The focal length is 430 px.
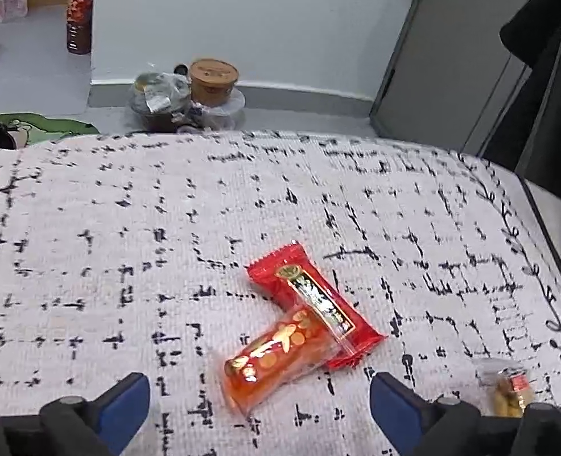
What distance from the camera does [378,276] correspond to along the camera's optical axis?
22.8 centimetres

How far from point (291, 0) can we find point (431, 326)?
115.1 centimetres

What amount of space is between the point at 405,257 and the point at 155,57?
113.0 centimetres

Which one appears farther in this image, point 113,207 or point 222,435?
point 113,207

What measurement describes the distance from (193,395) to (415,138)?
119.8 cm

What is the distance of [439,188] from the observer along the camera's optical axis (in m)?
0.30

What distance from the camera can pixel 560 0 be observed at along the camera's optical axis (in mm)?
393

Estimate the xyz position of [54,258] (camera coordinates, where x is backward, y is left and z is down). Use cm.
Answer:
(-20.9, 12.3, 1.4)

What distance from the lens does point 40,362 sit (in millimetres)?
167

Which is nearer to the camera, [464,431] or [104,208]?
[464,431]

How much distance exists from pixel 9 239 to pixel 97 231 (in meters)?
0.06

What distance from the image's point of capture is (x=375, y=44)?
1263 millimetres

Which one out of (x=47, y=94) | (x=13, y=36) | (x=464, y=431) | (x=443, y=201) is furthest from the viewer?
(x=13, y=36)

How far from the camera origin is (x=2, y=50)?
53.99 inches

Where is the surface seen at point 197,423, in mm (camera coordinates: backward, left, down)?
(-164, 35, 83)

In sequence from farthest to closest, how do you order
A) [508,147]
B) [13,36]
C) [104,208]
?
[13,36] > [508,147] > [104,208]

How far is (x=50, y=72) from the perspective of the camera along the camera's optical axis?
127.8cm

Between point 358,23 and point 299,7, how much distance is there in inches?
7.72

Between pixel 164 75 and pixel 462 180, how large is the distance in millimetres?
948

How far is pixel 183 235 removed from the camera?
232 millimetres

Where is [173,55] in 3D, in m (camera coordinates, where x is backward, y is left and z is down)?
(-1.161, 0.308, -0.520)

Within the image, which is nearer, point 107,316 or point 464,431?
point 464,431

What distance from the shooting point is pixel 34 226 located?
21.9cm
